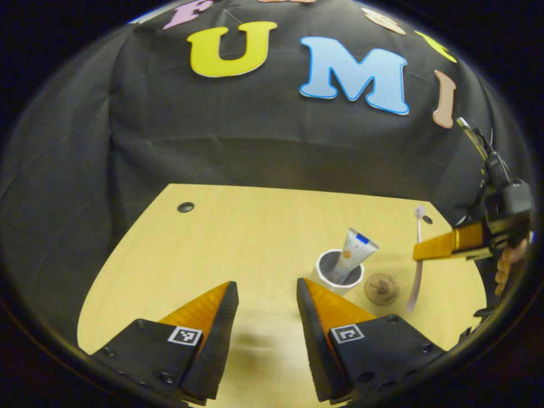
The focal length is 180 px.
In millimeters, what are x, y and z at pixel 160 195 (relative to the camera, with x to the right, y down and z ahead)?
(-420, -40, 590)

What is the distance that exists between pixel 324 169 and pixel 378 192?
27.2 cm

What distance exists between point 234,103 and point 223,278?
0.57 metres

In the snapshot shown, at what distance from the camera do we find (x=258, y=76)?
0.43 m

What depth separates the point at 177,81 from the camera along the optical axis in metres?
0.42

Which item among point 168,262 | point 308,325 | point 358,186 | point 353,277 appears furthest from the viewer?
point 358,186

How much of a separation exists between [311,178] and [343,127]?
0.24m

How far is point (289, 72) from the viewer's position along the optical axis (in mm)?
417

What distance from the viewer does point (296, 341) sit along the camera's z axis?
21.6cm

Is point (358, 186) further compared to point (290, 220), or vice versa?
point (358, 186)

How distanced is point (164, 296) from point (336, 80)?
796 mm

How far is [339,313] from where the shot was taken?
8.8cm

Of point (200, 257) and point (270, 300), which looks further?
point (200, 257)

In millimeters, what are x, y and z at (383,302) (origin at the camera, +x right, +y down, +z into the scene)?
(234, 228, 270)

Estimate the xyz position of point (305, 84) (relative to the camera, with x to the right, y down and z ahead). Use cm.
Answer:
(10.7, -42.6, 44.4)

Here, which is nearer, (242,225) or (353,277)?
(353,277)

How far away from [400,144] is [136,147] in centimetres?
105.8

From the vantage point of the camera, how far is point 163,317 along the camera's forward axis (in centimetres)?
22.4

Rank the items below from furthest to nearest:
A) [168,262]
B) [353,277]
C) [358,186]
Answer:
[358,186], [168,262], [353,277]

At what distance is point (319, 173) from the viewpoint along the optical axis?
633mm

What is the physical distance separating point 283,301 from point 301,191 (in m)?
0.45

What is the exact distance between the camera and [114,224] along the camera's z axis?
2.247ft

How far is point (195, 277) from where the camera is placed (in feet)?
1.05
